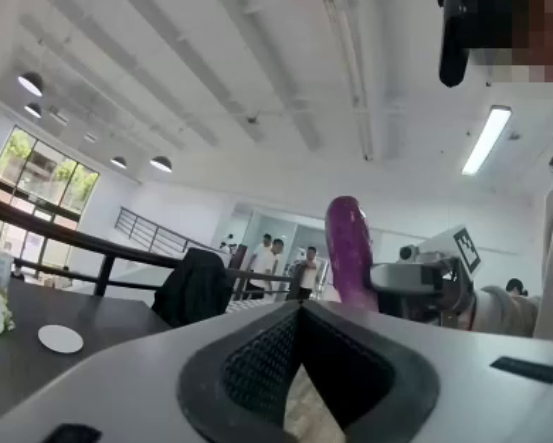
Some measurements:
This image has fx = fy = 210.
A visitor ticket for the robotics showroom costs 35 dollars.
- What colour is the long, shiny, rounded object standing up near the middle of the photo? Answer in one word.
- Purple
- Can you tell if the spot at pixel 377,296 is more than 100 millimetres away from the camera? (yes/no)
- Yes
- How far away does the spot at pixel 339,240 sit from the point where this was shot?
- 224 millimetres
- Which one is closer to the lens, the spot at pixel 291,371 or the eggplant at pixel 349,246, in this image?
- The spot at pixel 291,371
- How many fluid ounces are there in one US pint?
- 16 US fluid ounces
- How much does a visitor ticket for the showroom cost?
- 35 dollars
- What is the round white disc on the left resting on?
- The round white disc is resting on a dark tabletop.
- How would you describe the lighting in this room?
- Bright, with daylight and ceiling lights
